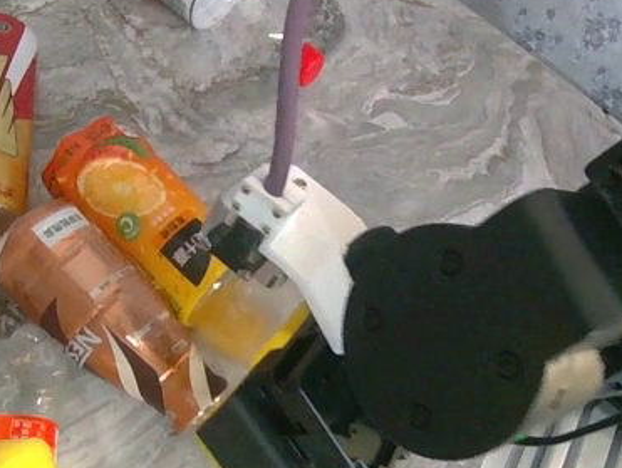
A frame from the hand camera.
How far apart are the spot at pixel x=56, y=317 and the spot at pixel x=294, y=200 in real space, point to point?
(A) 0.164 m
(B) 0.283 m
A
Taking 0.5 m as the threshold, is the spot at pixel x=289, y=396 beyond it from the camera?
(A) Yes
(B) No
B
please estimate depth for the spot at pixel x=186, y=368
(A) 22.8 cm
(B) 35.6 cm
B
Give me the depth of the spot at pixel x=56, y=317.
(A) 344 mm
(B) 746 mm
A
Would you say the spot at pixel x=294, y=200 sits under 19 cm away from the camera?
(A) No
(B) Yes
A
